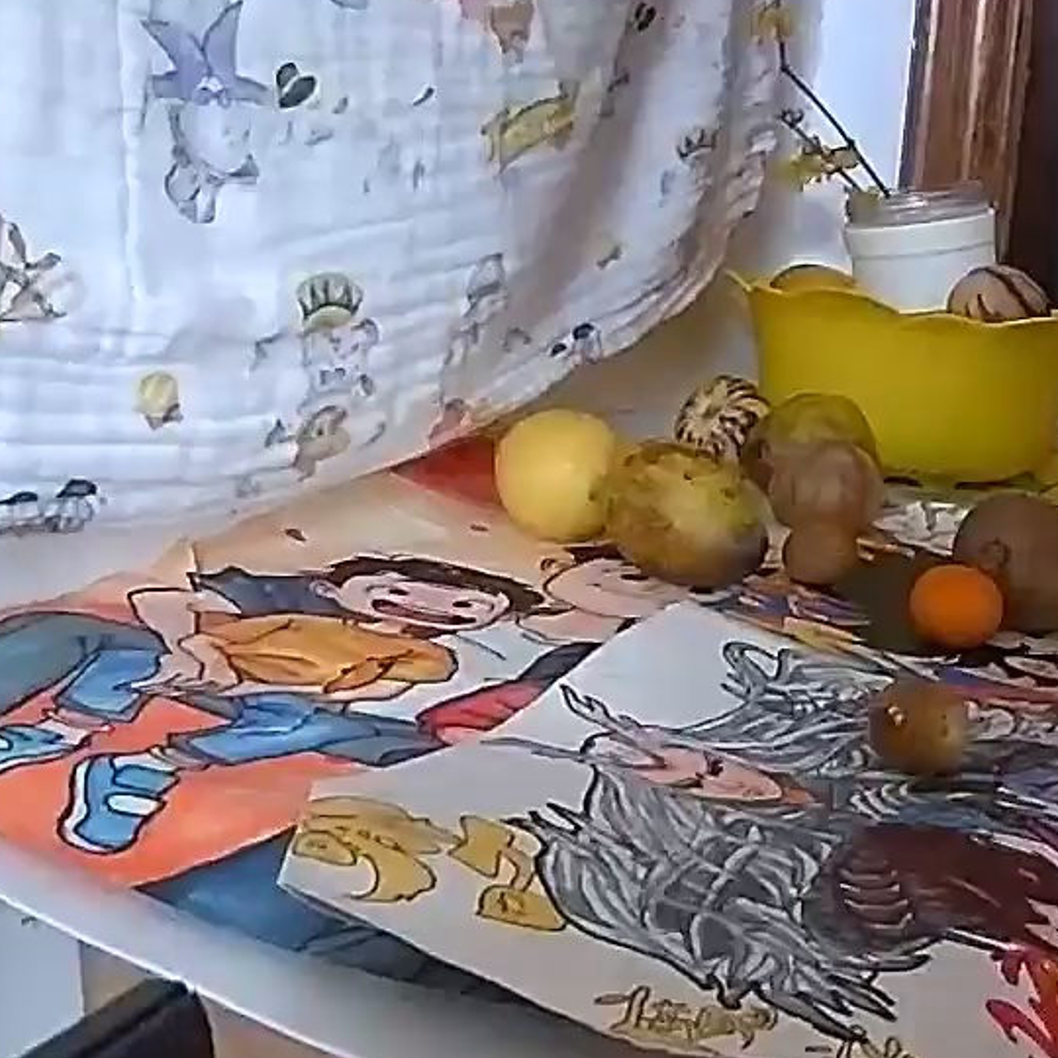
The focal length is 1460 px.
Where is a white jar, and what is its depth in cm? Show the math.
Location: (917, 236)
Opposite edges: (848, 255), (996, 245)
Size in pixels = √((996 − 848)² + (255 − 245)²) = 148 px
True size ≈ 7.8 cm
Distance from the camera = focal length × true size ÷ size in pixels = 1460 × 7.8 ÷ 148 = 76.9 cm
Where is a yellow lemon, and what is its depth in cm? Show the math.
Location: (557, 475)
Opposite edges: (534, 534), (571, 410)
Size in pixels = √((571 − 534)² + (534 − 410)²) = 129 px
True size ≈ 5.1 cm
Distance from the camera = focal length × true size ÷ size in pixels = 1460 × 5.1 ÷ 129 = 57.7 cm
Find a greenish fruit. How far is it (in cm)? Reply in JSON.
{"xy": [684, 510], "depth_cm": 51.5}
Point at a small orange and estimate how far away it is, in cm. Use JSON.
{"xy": [955, 606], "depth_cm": 49.3}
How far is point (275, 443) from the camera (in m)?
0.444
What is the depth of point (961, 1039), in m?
0.231
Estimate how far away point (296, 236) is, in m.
0.427
